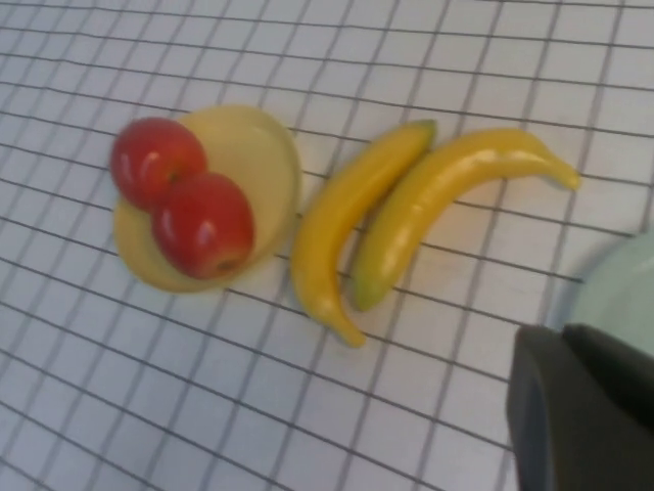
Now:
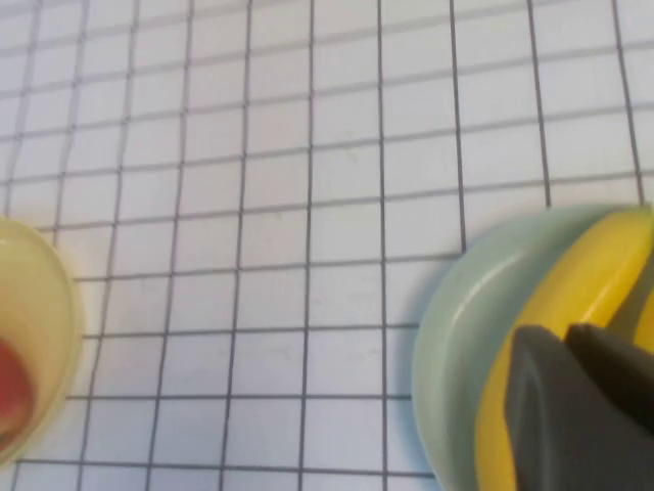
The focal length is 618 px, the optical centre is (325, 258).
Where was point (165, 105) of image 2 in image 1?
[408, 54]
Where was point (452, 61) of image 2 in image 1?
out of view
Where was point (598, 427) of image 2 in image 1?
on the gripper
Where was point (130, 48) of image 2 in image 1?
[391, 2]
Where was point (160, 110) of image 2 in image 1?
[403, 57]
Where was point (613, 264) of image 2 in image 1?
out of view
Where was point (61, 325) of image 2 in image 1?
[283, 203]
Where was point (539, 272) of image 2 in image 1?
out of view
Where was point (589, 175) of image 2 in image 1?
out of view
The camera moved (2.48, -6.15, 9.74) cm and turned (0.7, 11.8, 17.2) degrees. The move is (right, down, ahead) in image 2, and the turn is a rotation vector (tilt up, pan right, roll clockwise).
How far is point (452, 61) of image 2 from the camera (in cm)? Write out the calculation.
In image 1: out of view, so can't triangulate
Depth ≈ 42.3 cm
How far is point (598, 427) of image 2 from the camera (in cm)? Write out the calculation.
In image 1: it moves with the camera, so can't triangulate
Depth ≈ 6.4 cm
